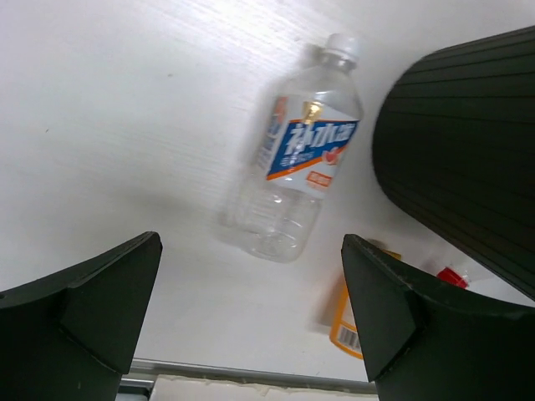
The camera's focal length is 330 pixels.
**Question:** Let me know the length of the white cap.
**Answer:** 0.027 metres.

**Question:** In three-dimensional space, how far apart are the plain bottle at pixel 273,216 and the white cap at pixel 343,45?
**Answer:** 0.170 metres.

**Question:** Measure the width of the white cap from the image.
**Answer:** 0.016 metres.

